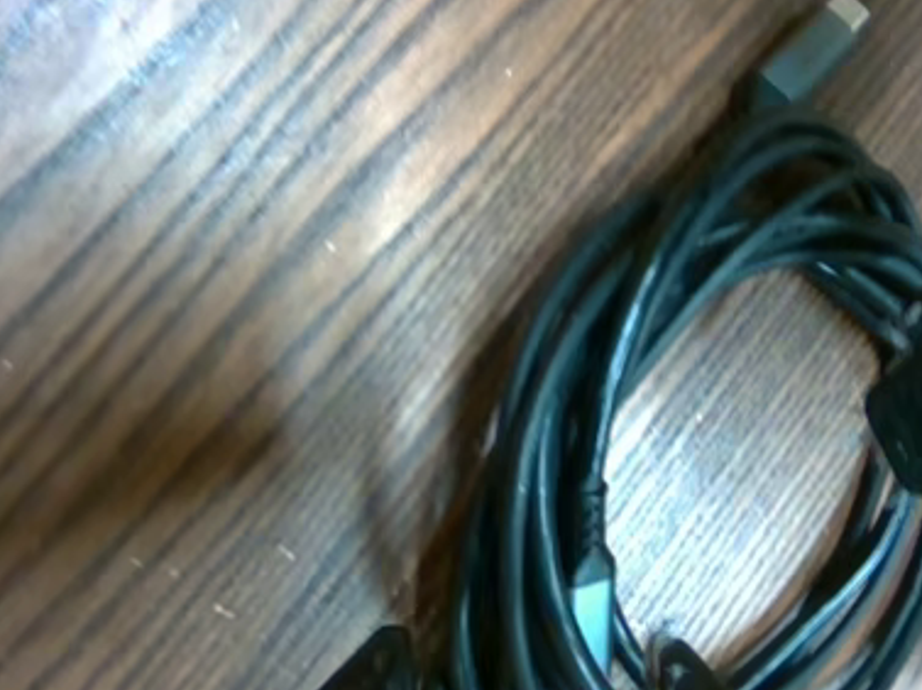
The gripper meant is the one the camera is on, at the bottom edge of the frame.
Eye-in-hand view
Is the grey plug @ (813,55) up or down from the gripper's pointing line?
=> Shift up.
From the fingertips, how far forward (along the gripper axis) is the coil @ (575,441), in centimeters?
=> 4.2 cm in the pointing direction.
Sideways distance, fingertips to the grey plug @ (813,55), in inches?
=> Estimate: 2.0 in to the right.
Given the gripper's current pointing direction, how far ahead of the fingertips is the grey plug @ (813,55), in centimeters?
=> I'd say 9.0 cm.
